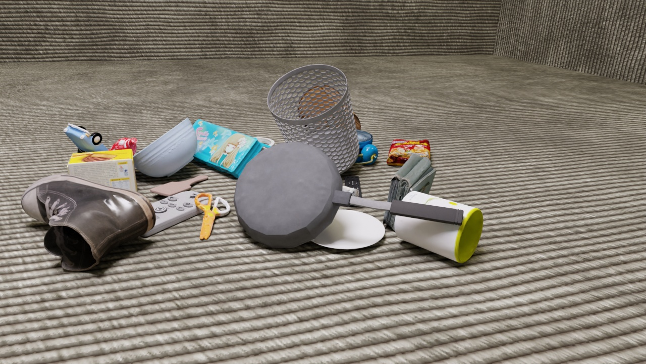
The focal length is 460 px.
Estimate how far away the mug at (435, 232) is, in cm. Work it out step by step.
Edges: (395, 215), (478, 243)
Actual size across the view: about 13.1 cm
Size in pixels = sqrt((478 - 395)^2 + (243 - 215)^2) = 88 px
Distance from the camera = focal length * actual size / size in pixels = 460 * 13.1 / 88 = 68.5 cm
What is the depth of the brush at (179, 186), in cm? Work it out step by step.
Edges: (151, 192), (207, 176)
Actual size across the view: about 11.4 cm
Size in pixels = sqrt((207 - 151)^2 + (192 - 176)^2) = 58 px
Distance from the camera = focal length * actual size / size in pixels = 460 * 11.4 / 58 = 90.4 cm
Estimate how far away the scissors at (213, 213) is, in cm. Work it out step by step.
Edges: (205, 192), (205, 239)
Actual size across the view: about 7.9 cm
Size in pixels = 239 - 192 = 47 px
Distance from the camera = focal length * actual size / size in pixels = 460 * 7.9 / 47 = 77.3 cm
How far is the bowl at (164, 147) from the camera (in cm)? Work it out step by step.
Edges: (137, 170), (194, 130)
Actual size across the view: about 14.3 cm
Size in pixels = sqrt((194 - 137)^2 + (170 - 130)^2) = 70 px
Distance from the camera = focal length * actual size / size in pixels = 460 * 14.3 / 70 = 94.0 cm
